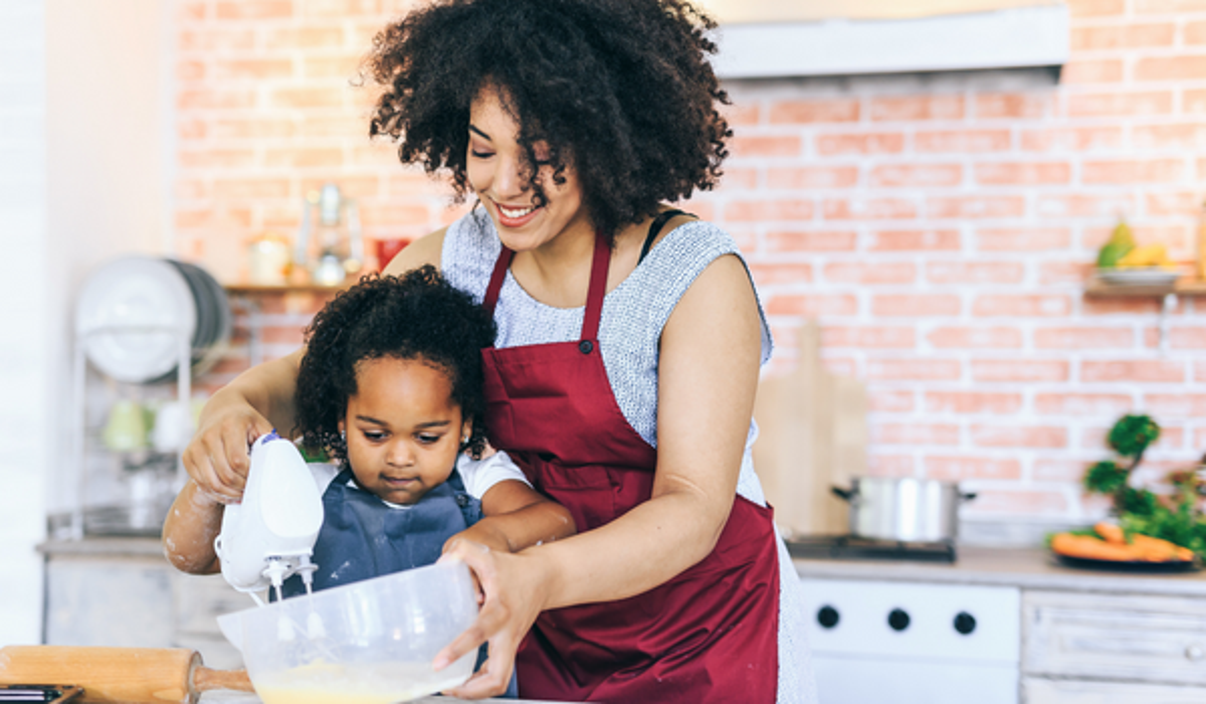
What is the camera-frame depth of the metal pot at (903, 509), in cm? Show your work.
Edges: (831, 490), (976, 496)
True size across the line of sight ≈ 35.4 cm
Size in the image = √((976 - 831)² + (496 - 490)²) = 145 px
Focal length ≈ 930 px
Distance from the camera = focal length × true size / size in the image = 930 × 35.4 / 145 = 227.0 cm
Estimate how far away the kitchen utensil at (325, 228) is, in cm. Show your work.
Edges: (332, 183), (327, 285)
True size across the line of sight ≈ 29.4 cm
Size in the image = √((332 - 327)² + (285 - 183)²) = 102 px
Distance from the camera = focal length × true size / size in the image = 930 × 29.4 / 102 = 268.1 cm
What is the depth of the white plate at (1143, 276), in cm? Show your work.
Edges: (1097, 276), (1179, 276)
True size across the line of sight ≈ 20.2 cm
Size in the image = 1179 - 1097 = 82 px
Distance from the camera = focal length × true size / size in the image = 930 × 20.2 / 82 = 229.1 cm
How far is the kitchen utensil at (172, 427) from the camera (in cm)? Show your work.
Edges: (172, 401), (172, 451)
True size across the line of sight ≈ 13.2 cm
Size in the image = 451 - 401 = 50 px
Distance from the camera = focal length × true size / size in the image = 930 × 13.2 / 50 = 245.5 cm
